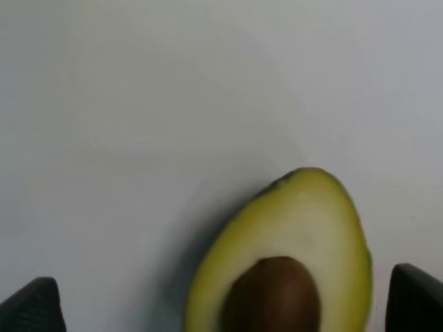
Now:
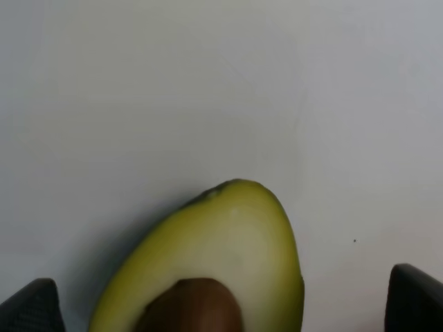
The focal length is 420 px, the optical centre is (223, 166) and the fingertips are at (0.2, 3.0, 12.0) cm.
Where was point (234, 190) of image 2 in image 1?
[300, 178]
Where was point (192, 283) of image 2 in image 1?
[271, 261]
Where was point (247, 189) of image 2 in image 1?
[311, 175]
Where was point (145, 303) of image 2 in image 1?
[232, 281]
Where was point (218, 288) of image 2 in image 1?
[294, 264]
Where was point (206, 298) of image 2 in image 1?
[285, 273]
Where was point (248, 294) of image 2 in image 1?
[321, 268]
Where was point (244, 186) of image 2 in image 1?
[309, 173]
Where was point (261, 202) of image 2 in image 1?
[326, 186]
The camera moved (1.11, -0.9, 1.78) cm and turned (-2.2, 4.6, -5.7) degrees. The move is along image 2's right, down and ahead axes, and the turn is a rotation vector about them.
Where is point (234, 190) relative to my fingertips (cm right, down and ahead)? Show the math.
Match in image 1: (300, 178)
Lens distortion: small
Without the rotation = (300, 178) rotated by (2.2, -4.6, 5.7) degrees = (265, 168)
Parallax in x = 265 - 234 = 31 px
Pixels from centre = 265 - 223 = 42 px
Depth = (focal length * move right - pixels from centre * move ahead) / parallax = (420 * 1.11 - 42 * 1.78) / 31 = (466.2 - 74.76) / 31 = 391.44 / 31 = 12.6 cm
Right of the camera = (x - centre x) * depth / focal length = (234 - 223) * 12.6 / 420 = 0.3 cm
Down from the camera = (y - centre y) * depth / focal length = (190 - 166) * 12.6 / 420 = 0.7 cm
From the fingertips = (right, down, depth) - fingertips = (0.3, 0.7, 12.6) - (0.2, 3.0, 12.0) = (0.1, -2.3, 0.6) cm
Would the fingertips close on that exact spot? no
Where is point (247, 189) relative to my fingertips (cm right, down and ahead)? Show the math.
Match in image 1: (311, 175)
Lens distortion: small
Without the rotation = (311, 175) rotated by (2.2, -4.6, 5.7) degrees = (276, 166)
Parallax in x = 276 - 247 = 29 px
Pixels from centre = 276 - 223 = 53 px
Depth = (focal length * move right - pixels from centre * move ahead) / parallax = (420 * 1.11 - 53 * 1.78) / 29 = (466.2 - 94.34) / 29 = 371.86 / 29 = 12.8 cm
Right of the camera = (x - centre x) * depth / focal length = (247 - 223) * 12.8 / 420 = 0.7 cm
Down from the camera = (y - centre y) * depth / focal length = (189 - 166) * 12.8 / 420 = 0.7 cm
From the fingertips = (right, down, depth) - fingertips = (0.7, 0.7, 12.8) - (0.2, 3.0, 12.0) = (0.5, -2.3, 0.8) cm
Would the fingertips close on that exact spot? no
